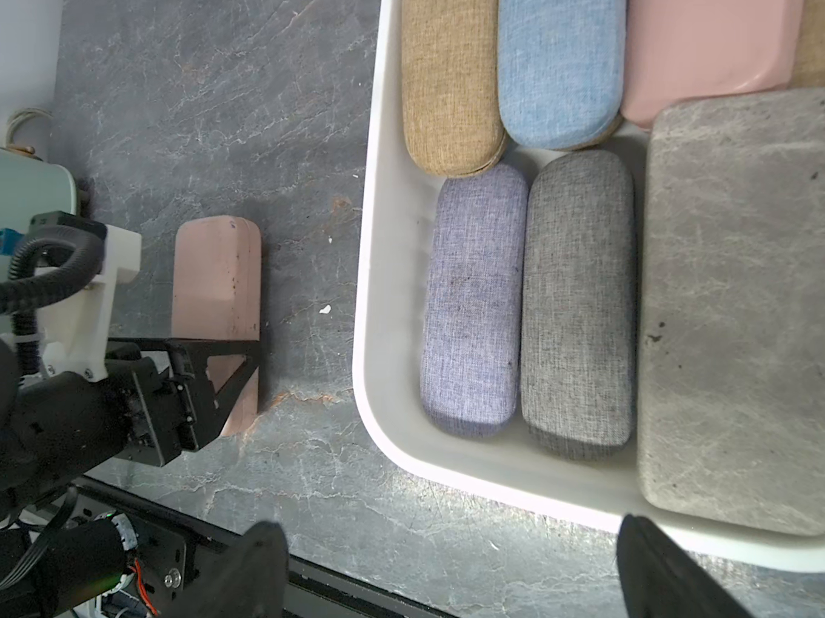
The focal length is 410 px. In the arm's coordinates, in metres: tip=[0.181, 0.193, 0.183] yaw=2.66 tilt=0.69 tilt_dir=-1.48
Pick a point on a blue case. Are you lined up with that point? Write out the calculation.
Blue case: at (561, 39)
Where the gripper would land if lowered vertically: (560, 435)
Error right in the image ≈ 0.012 m
Error up in the image ≈ 0.177 m
Image right, in the arm's axes = (cos(yaw), sin(yaw)) = (cos(2.66), sin(2.66)) = (-0.886, 0.463)
Image up, in the arm's axes = (-sin(yaw), cos(yaw)) = (-0.463, -0.886)
Move = error right × image right + error up × image up = 0.012 × (-0.886, 0.463) + 0.177 × (-0.463, -0.886) = (-0.093, -0.151) m
Target = tip + move = (0.181, 0.193) + (-0.093, -0.151) = (0.088, 0.042) m
Distance to move = √((-0.093)² + (-0.151)²) = 0.177 m
Lined up (within 0.02 m)? 0.177 ≥ 0.02, so no
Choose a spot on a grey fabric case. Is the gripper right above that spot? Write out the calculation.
Grey fabric case: at (577, 297)
Where the gripper would land if lowered vertically: (560, 435)
Error right in the image ≈ 0.011 m
Error up in the image ≈ 0.069 m
Image right, in the arm's axes = (cos(yaw), sin(yaw)) = (cos(2.66), sin(2.66)) = (-0.886, 0.463)
Image up, in the arm's axes = (-sin(yaw), cos(yaw)) = (-0.463, -0.886)
Move = error right × image right + error up × image up = 0.011 × (-0.886, 0.463) + 0.069 × (-0.463, -0.886) = (-0.042, -0.056) m
Target = tip + move = (0.181, 0.193) + (-0.042, -0.056) = (0.139, 0.137) m
Distance to move = √((-0.042)² + (-0.056)²) = 0.070 m
Lined up (within 0.02 m)? 0.070 ≥ 0.02, so no
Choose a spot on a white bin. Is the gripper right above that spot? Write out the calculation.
White bin: at (370, 323)
Where the gripper would land if lowered vertically: (560, 435)
Error right in the image ≈ -0.101 m
Error up in the image ≈ 0.057 m
Image right, in the arm's axes = (cos(yaw), sin(yaw)) = (cos(2.66), sin(2.66)) = (-0.886, 0.463)
Image up, in the arm's axes = (-sin(yaw), cos(yaw)) = (-0.463, -0.886)
Move = error right × image right + error up × image up = -0.101 × (-0.886, 0.463) + 0.057 × (-0.463, -0.886) = (0.063, -0.097) m
Target = tip + move = (0.181, 0.193) + (0.063, -0.097) = (0.244, 0.096) m
Distance to move = √(0.063² + (-0.097)²) = 0.116 m
Lined up (within 0.02 m)? 0.116 ≥ 0.02, so no
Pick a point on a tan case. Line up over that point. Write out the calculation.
Tan case: at (450, 57)
Where the gripper would land if lowered vertically: (560, 435)
Error right in the image ≈ -0.049 m
Error up in the image ≈ 0.190 m
Image right, in the arm's axes = (cos(yaw), sin(yaw)) = (cos(2.66), sin(2.66)) = (-0.886, 0.463)
Image up, in the arm's axes = (-sin(yaw), cos(yaw)) = (-0.463, -0.886)
Move = error right × image right + error up × image up = -0.049 × (-0.886, 0.463) + 0.190 × (-0.463, -0.886) = (-0.045, -0.191) m
Target = tip + move = (0.181, 0.193) + (-0.045, -0.191) = (0.136, 0.002) m
Distance to move = √((-0.045)² + (-0.191)²) = 0.196 m
Lined up before the move (within 0.02 m)? 0.196 ≥ 0.02, so no
